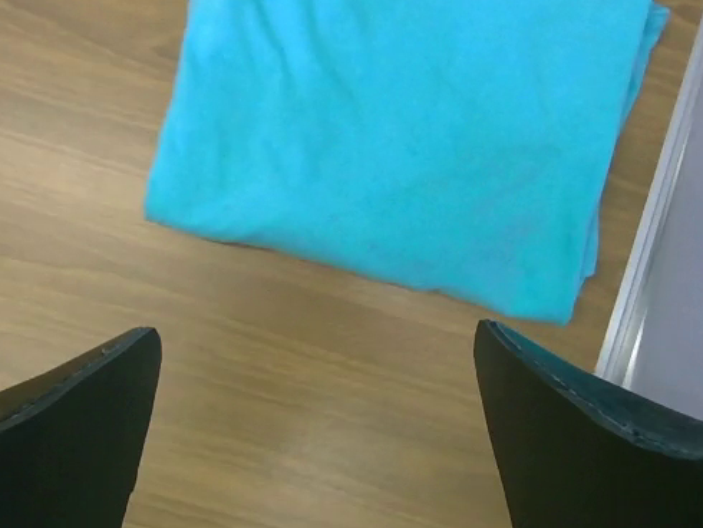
(1) If you stretched a string from pixel x=35, y=152 straight to pixel x=501, y=335, how long would it be? Tell me briefly.
Solution: It's about 0.310 m.
(2) 0.66 m — is pixel x=609, y=157 closer than that to the camera? Write 1 for yes and 0 for no.
Solution: 1
(3) How far away from the viewer does pixel x=501, y=335 sit? Tell me briefly.
Solution: I'd say 0.133 m.
